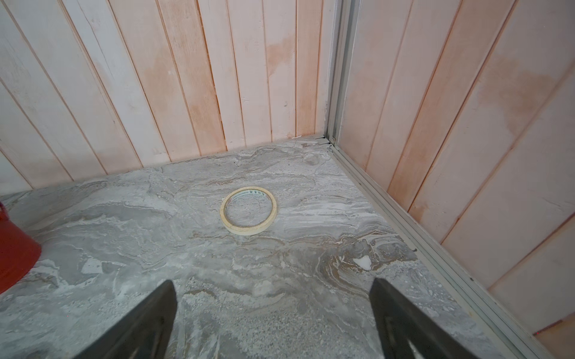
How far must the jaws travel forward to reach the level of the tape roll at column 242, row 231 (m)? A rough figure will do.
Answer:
About 0.17 m.
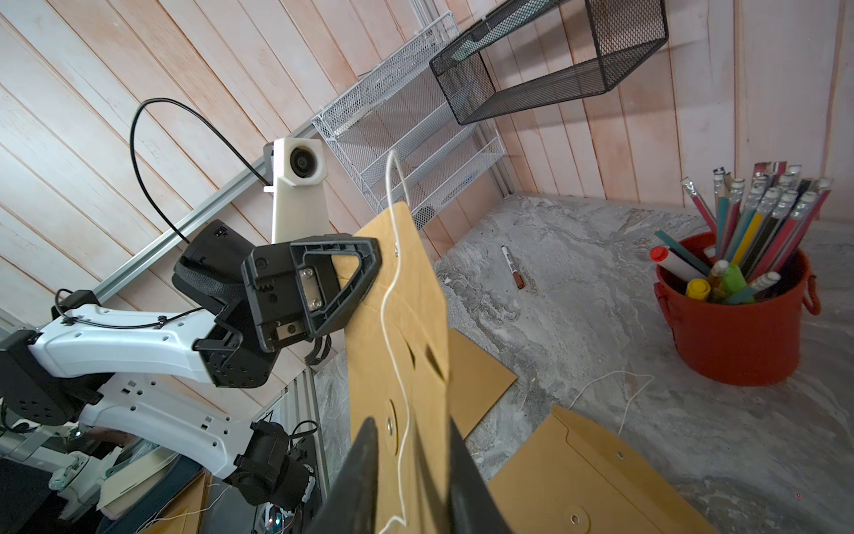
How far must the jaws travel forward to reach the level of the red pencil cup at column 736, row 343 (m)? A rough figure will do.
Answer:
About 0.15 m.
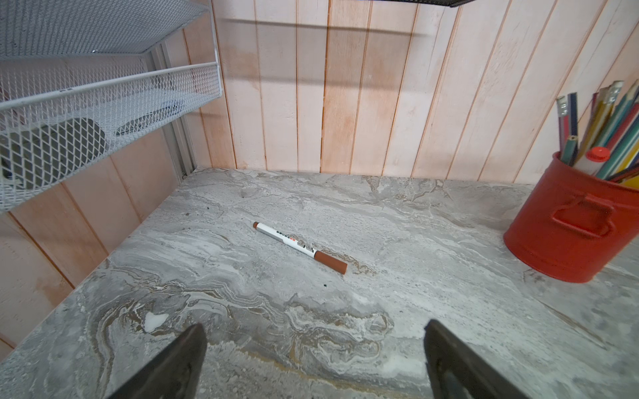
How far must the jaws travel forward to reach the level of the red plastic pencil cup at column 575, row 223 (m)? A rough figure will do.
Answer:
About 0.13 m.
